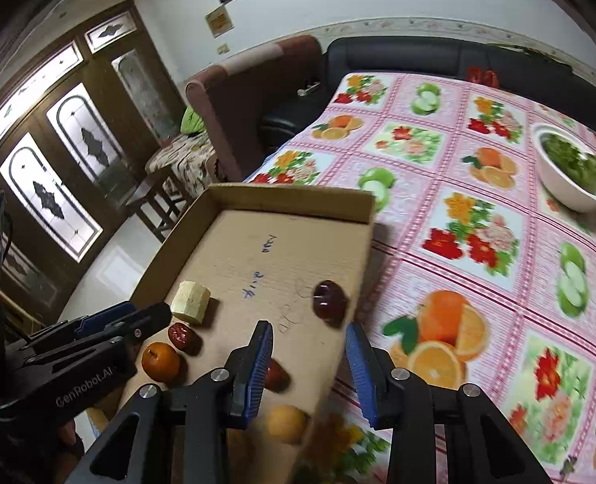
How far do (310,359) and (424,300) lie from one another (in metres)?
0.099

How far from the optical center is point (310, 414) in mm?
137

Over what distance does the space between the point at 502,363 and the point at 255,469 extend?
0.195m

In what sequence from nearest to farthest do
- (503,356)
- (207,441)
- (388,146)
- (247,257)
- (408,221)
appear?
(207,441) → (503,356) → (408,221) → (247,257) → (388,146)

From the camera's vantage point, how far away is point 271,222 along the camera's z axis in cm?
26.7

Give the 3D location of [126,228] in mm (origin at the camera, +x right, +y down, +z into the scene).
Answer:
(-1953, -197, 2327)

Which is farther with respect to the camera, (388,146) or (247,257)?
(388,146)

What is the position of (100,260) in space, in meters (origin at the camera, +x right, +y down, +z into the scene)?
(-2.252, 0.149, 2.136)

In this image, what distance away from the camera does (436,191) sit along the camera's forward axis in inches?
9.27

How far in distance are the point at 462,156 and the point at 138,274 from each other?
213.2 cm

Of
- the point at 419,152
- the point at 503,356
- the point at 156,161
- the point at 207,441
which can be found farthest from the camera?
the point at 156,161

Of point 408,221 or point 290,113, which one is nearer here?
point 408,221

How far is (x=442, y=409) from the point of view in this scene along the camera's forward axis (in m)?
0.056

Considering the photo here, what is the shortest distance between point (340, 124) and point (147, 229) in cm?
231.7

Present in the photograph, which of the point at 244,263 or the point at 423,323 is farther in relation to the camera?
the point at 244,263

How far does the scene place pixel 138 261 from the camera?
1.828m

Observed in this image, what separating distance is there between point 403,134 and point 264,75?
118.3cm

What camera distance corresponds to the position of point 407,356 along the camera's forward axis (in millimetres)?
149

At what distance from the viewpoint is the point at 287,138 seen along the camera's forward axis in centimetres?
120.0

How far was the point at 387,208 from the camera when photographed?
0.242 meters

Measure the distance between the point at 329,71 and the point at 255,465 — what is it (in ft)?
5.522

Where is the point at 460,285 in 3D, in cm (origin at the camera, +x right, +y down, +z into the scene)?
(13.2, 3.3, 16.7)

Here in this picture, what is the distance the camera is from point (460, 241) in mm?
192
